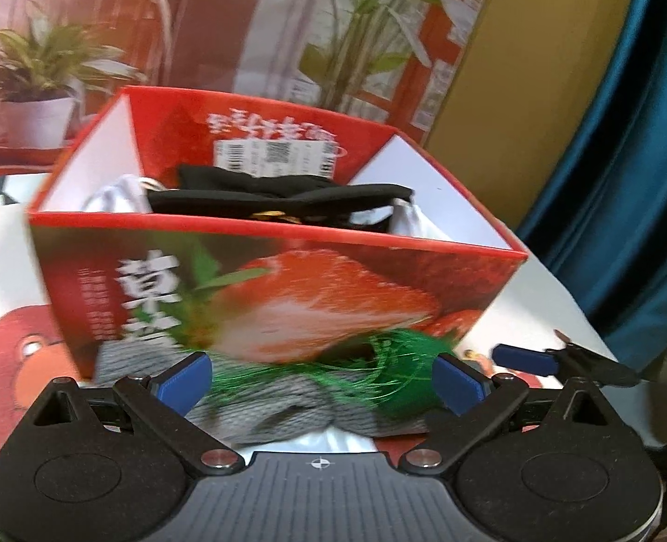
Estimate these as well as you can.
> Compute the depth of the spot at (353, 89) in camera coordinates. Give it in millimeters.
The camera is 525 millimeters from the spot at (353, 89).
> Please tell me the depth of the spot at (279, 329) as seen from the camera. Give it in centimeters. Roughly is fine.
Roughly 19 centimeters.
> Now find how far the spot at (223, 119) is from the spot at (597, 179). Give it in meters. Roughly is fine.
The distance is about 0.70 meters.
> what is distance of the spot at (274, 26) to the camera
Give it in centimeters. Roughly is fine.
Maybe 41 centimeters.
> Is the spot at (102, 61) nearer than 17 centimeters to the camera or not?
No.
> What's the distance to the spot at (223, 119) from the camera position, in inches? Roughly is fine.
The camera is 12 inches from the spot at (223, 119).
